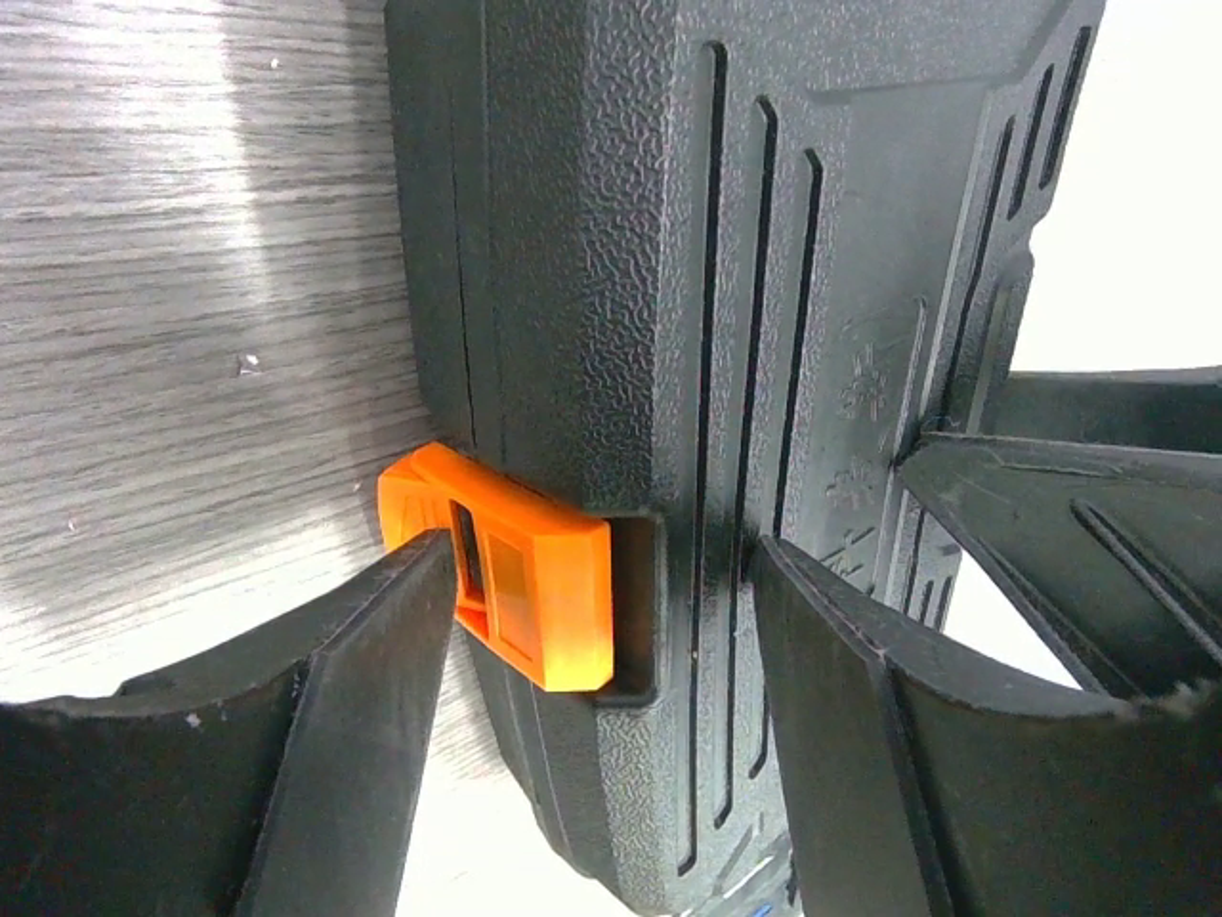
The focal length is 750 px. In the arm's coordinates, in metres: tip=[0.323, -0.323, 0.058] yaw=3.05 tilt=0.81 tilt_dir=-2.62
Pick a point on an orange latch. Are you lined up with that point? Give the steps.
Orange latch: at (537, 577)
Where the gripper would land, going straight down: (600, 546)
Error right in the picture ≈ -0.025 m
Error up in the picture ≈ 0.012 m (as if seen from straight overhead; perspective puts the point's pixel below the landing spot)
Picture right, in the arm's axes = (cos(yaw), sin(yaw)) = (cos(3.05), sin(3.05)) = (-0.996, 0.091)
Picture up, in the arm's axes = (-sin(yaw), cos(yaw)) = (-0.091, -0.996)
Move = error right × picture right + error up × picture up = -0.025 × (-0.996, 0.091) + 0.012 × (-0.091, -0.996) = (0.024, -0.014) m
New position = tip + move = (0.323, -0.323) + (0.024, -0.014) = (0.347, -0.337) m
Distance to move = √(0.024² + (-0.014)²) = 0.028 m
Lined up (within 0.02 m)? 0.028 ≥ 0.02, so no
